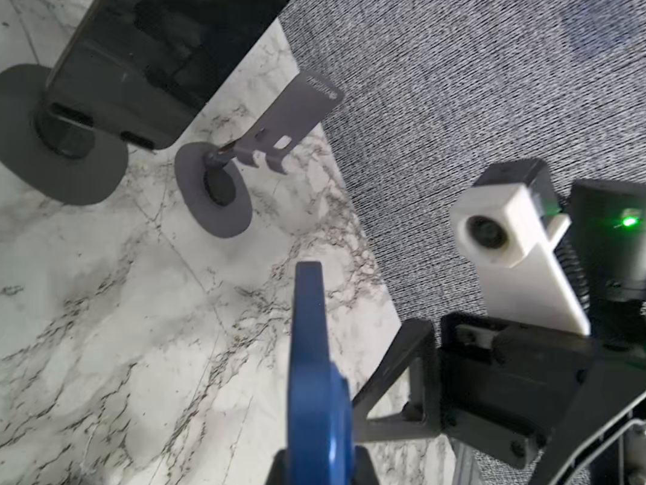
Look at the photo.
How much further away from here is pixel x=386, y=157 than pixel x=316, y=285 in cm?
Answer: 53.3
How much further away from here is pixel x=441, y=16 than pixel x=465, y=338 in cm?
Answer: 31.5
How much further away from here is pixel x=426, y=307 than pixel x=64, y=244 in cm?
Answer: 43.0
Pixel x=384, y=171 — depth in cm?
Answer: 64.0
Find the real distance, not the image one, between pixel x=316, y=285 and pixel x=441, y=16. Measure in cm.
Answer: 57.3
